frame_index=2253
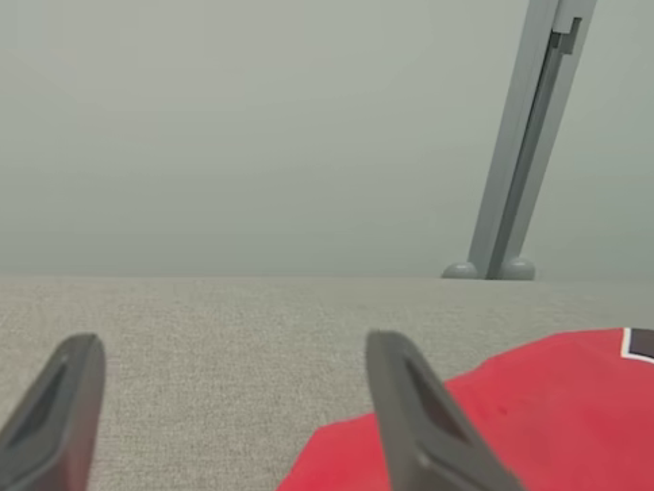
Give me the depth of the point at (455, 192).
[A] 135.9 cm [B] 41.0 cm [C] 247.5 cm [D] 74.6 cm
[D]
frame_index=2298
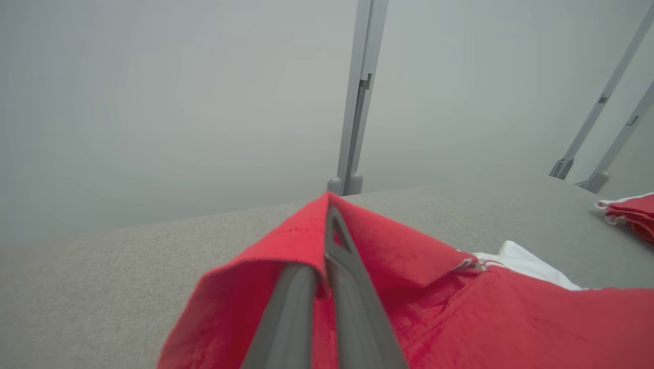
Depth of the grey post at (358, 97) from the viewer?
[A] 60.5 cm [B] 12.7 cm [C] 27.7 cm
[A]
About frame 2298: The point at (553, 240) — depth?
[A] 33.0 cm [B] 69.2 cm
[A]
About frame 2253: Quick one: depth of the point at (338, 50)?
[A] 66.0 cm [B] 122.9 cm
[A]
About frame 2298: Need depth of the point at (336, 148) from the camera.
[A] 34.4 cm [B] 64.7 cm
[B]
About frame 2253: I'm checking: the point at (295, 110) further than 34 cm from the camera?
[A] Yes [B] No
[A]
